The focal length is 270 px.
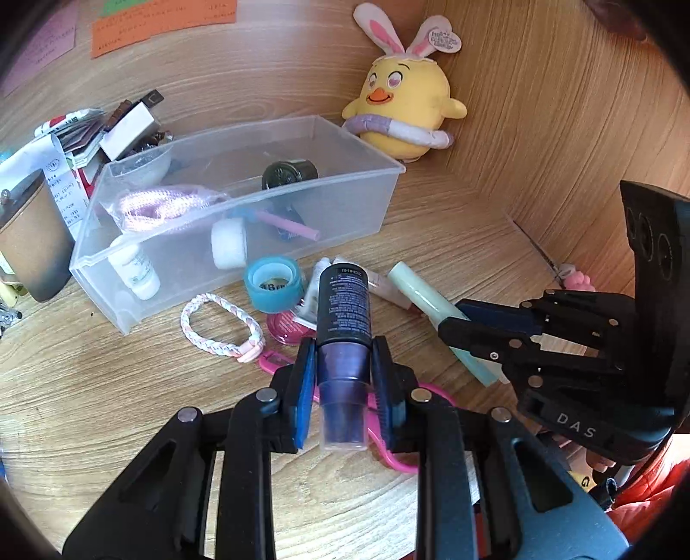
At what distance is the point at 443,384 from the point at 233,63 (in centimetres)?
44.4

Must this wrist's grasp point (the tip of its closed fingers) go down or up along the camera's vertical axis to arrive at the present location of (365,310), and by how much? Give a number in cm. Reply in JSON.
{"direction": "up", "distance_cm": 2.0}

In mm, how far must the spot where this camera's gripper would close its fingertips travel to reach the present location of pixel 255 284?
77

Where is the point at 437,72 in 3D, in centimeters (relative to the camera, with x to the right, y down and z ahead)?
(12.9, -29.1, 27.2)

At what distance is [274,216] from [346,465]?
0.162 metres

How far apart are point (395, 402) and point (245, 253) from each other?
0.486 ft

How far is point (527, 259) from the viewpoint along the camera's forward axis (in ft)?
0.899

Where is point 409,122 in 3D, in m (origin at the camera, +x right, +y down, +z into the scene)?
(0.086, -0.208, 0.301)

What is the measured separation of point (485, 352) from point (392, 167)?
16.6cm

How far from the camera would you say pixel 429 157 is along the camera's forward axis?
0.418 meters

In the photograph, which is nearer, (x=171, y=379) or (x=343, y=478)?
(x=343, y=478)

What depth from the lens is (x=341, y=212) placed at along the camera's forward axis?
207mm

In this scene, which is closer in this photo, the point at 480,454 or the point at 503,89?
the point at 480,454

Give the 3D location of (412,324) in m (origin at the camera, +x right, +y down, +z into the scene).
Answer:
(0.051, 0.034, 0.195)

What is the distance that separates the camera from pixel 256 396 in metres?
0.077

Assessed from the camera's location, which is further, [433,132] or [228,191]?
[433,132]

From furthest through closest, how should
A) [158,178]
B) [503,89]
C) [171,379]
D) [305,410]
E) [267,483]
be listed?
[503,89], [158,178], [171,379], [305,410], [267,483]

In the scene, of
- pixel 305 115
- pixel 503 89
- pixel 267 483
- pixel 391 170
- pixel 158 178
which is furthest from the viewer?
pixel 305 115

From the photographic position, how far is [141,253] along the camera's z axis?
123 millimetres

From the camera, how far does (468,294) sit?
0.731ft

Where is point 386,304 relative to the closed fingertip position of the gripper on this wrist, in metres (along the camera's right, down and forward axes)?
(0.032, -0.015, 0.074)

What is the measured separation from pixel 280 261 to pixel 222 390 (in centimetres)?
9.5

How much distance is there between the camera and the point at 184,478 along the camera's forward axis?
0.041 metres

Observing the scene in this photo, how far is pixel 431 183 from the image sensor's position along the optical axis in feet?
1.161

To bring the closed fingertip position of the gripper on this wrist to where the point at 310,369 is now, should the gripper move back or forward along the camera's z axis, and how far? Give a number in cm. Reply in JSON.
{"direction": "back", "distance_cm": 3.0}

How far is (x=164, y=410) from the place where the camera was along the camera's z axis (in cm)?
12.4
